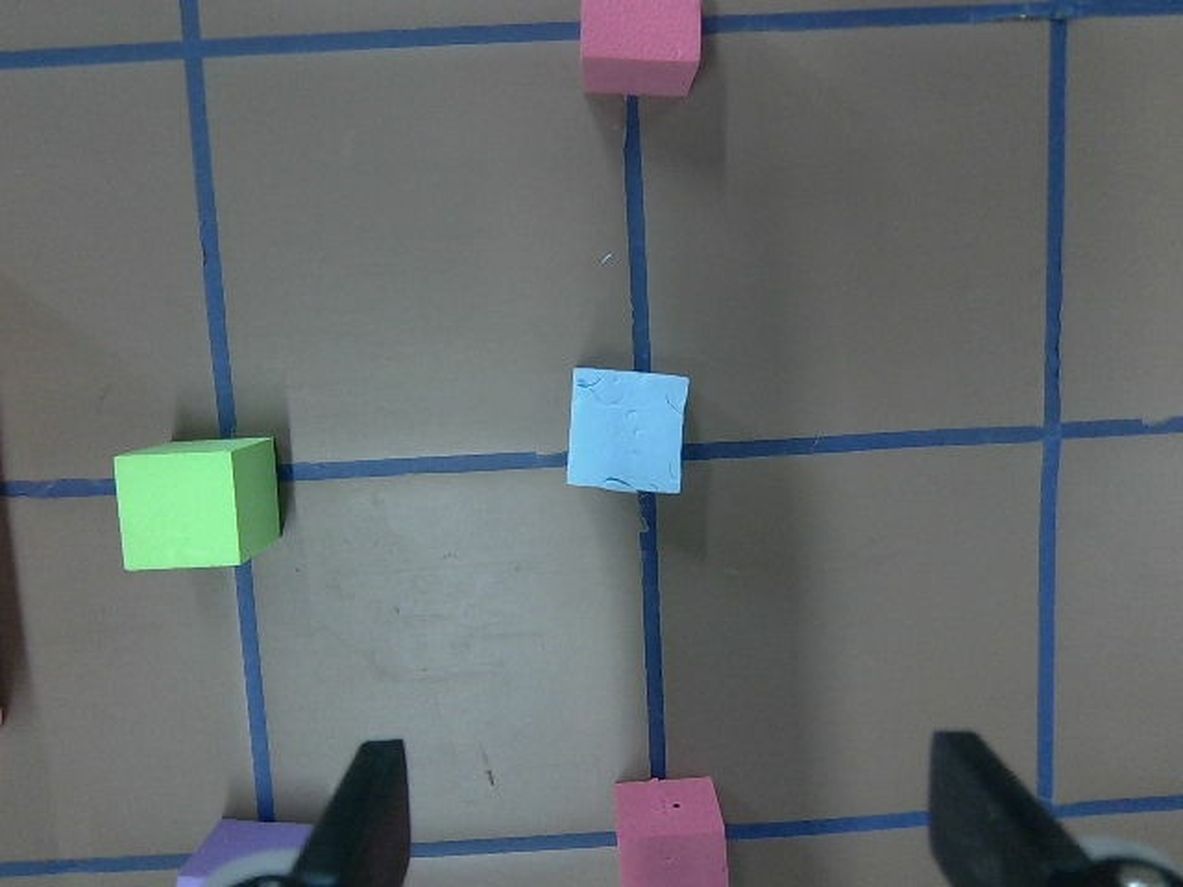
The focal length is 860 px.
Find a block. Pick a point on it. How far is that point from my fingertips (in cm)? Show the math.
Where the fingertips would meet: pixel (662, 754), depth: about 16.0 cm
Block: pixel (198, 499), depth: about 43.7 cm
Ahead = object depth - fingertip depth = 43.7 - 16.0 = 27.7 cm
Right of the fingertips: about -21.5 cm
Down from the fingertips: about -3.1 cm
Straight-line distance = sqrt(ahead^2 + right^2 + down^2) = sqrt(27.7^2 + (-21.5)^2 + (-3.1)^2) = 35.2 cm
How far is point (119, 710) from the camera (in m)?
0.513
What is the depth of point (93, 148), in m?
0.476
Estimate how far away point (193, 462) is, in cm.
43.5
